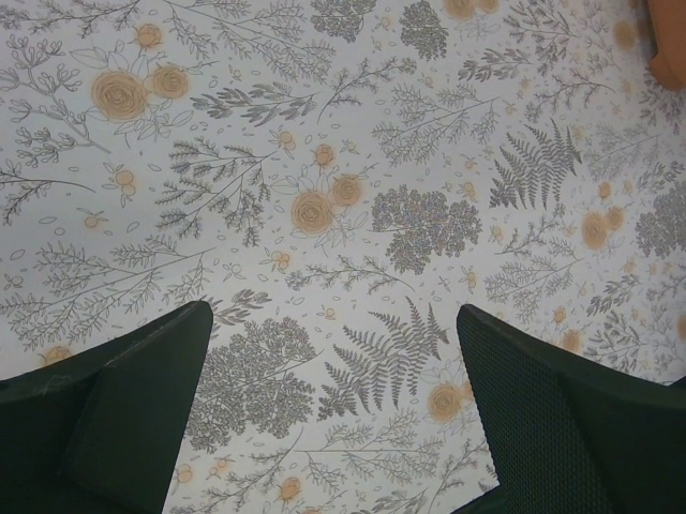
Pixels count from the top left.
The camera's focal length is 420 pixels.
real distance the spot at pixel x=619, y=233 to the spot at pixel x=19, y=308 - 64.2 cm.
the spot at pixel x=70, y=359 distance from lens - 9.3 cm.
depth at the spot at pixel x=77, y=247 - 31.8 cm.
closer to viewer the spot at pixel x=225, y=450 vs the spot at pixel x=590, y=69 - The spot at pixel x=225, y=450.
